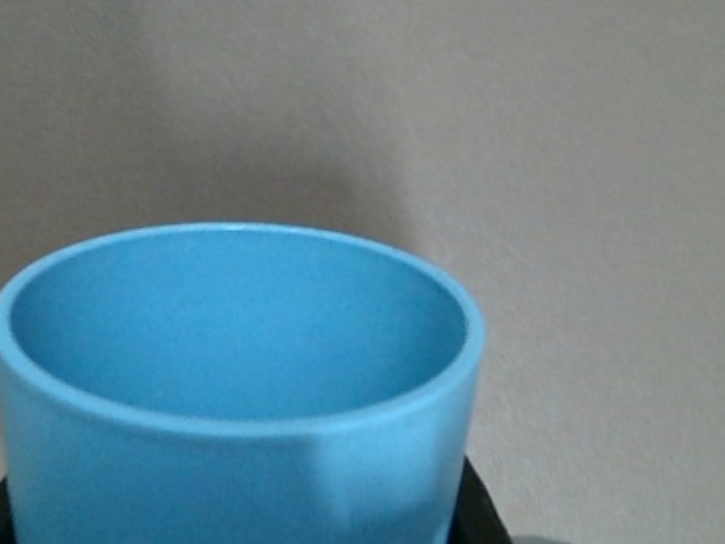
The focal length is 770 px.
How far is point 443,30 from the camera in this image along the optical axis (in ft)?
0.573

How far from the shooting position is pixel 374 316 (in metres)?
0.153

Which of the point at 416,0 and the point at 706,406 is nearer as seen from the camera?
the point at 416,0

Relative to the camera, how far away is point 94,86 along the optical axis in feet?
0.539

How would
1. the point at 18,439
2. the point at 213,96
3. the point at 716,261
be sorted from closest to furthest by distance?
the point at 18,439 < the point at 213,96 < the point at 716,261

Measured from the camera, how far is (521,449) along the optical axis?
196 millimetres

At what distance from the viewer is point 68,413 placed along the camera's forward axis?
10.0 centimetres

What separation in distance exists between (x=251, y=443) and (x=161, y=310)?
0.061 m

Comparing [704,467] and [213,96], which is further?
[704,467]

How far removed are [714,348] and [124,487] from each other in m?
0.157

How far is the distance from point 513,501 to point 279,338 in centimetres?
7.9

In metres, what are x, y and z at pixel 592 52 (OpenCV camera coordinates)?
(0.055, -0.052, 0.184)

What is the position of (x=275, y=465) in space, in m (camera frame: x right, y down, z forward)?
(-0.012, 0.025, 0.102)

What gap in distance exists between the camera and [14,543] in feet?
0.426

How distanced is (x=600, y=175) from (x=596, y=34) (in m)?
0.034

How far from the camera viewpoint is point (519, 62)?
0.178m

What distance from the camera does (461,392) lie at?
0.397ft

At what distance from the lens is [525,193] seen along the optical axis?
0.606 ft

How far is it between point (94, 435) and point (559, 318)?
0.124 meters

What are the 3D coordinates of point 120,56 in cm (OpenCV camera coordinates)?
(-5.4, -4.8, 16.4)

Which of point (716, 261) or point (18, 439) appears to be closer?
point (18, 439)

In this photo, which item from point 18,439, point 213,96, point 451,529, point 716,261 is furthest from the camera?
point 716,261

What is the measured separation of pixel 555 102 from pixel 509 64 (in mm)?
14
